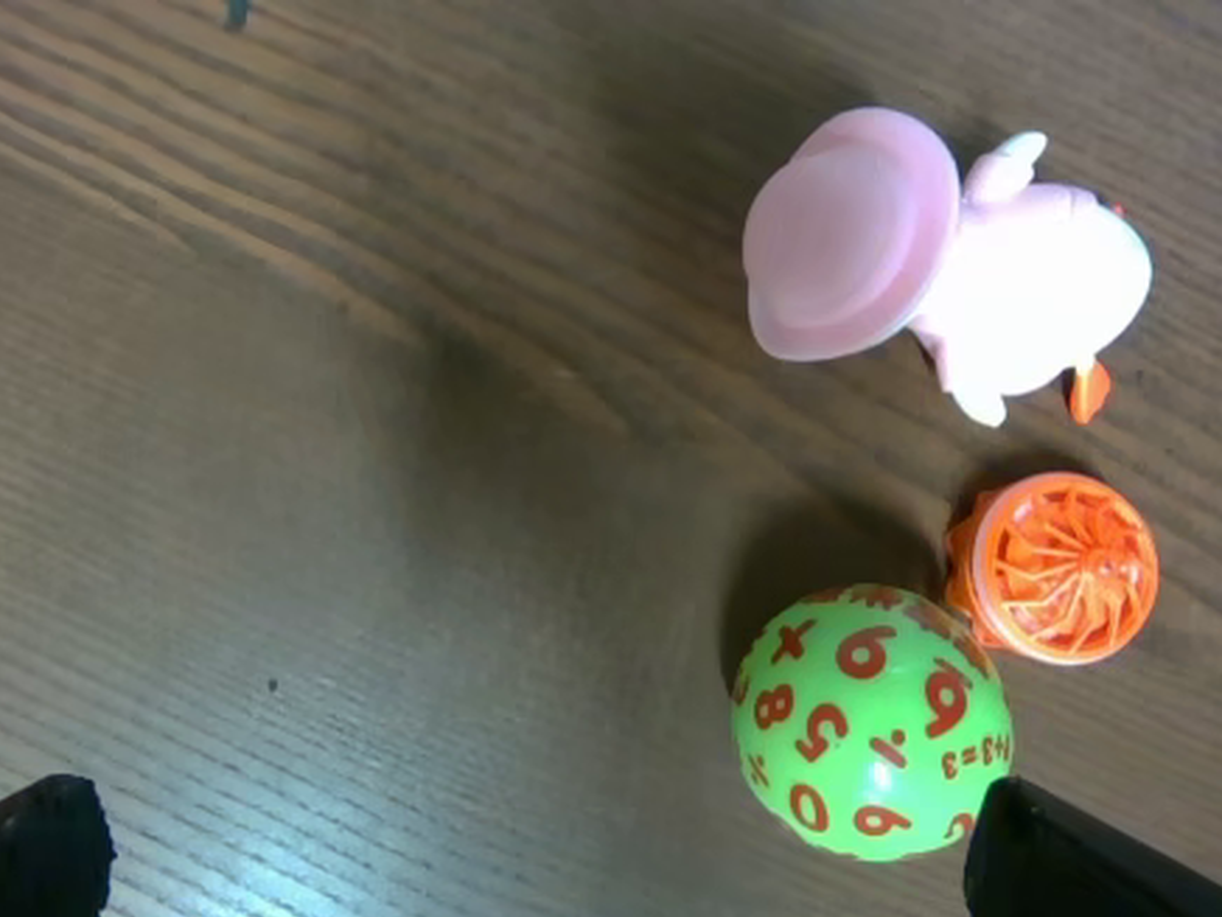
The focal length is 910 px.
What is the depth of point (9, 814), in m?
0.083
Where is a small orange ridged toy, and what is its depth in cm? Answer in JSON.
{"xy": [1055, 548], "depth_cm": 24.4}
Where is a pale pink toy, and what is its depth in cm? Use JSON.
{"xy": [999, 265], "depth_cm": 23.6}
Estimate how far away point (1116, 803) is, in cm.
26.5
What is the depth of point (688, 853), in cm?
25.5
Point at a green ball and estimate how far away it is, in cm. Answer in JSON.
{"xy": [873, 724], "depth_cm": 19.8}
